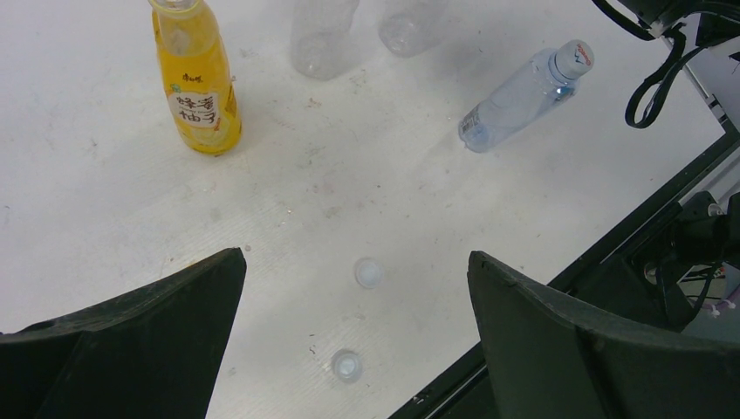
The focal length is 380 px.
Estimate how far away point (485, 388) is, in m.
0.45
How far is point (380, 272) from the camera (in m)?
0.44
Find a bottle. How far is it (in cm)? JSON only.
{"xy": [543, 83], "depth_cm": 35.6}
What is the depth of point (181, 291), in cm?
10.0
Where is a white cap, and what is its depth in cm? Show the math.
Pixel: (574, 56)
Edge pixels: (558, 70), (590, 48)
Apparent size = sqrt((590 - 558)**2 + (70 - 48)**2) = 39 px
True size ~ 3.3 cm
Depth = focal length * true size / apparent size = 380 * 3.3 / 39 = 32.2 cm
